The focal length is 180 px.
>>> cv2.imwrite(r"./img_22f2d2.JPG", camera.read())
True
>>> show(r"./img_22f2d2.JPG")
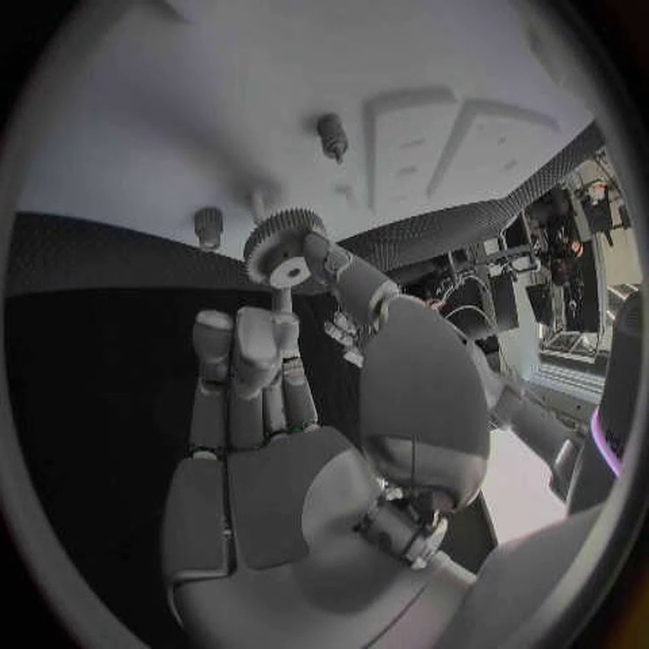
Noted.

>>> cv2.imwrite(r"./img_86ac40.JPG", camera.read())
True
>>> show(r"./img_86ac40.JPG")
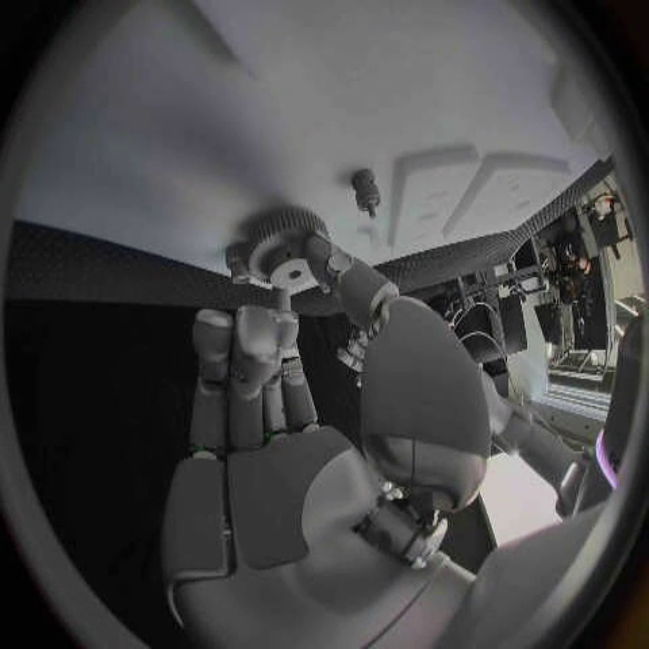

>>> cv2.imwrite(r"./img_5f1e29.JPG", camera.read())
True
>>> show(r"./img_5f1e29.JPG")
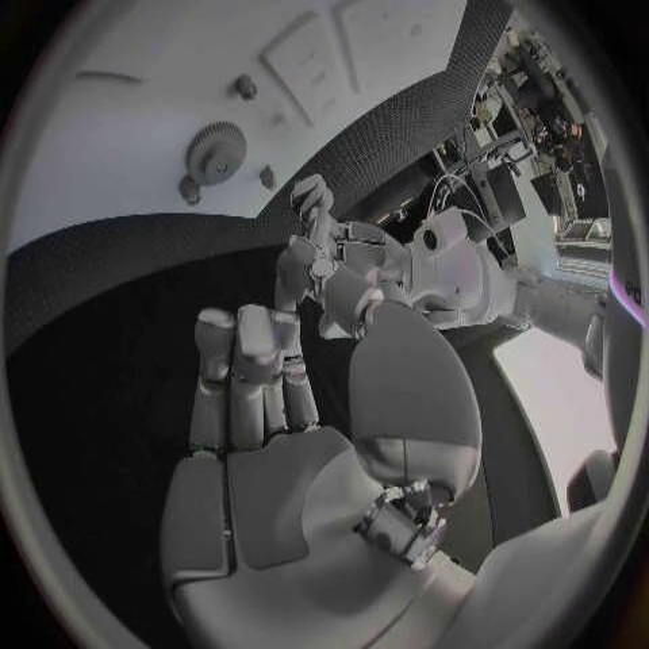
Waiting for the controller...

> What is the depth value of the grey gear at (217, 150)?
11.7 cm
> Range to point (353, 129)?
21.9 cm
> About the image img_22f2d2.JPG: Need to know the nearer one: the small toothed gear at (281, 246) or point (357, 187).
The small toothed gear at (281, 246)
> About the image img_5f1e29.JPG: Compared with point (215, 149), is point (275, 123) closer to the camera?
No
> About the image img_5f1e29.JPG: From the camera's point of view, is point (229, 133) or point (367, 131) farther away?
Point (367, 131)
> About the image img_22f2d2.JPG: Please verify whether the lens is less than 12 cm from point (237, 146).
Yes
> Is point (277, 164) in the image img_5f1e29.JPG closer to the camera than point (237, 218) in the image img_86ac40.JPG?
No
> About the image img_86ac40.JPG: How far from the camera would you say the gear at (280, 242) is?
11.2 cm
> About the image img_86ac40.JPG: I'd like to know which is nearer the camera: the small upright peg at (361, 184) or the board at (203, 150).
The board
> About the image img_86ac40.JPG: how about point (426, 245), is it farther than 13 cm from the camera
Yes
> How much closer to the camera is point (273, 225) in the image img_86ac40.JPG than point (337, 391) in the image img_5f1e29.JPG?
109.2 cm
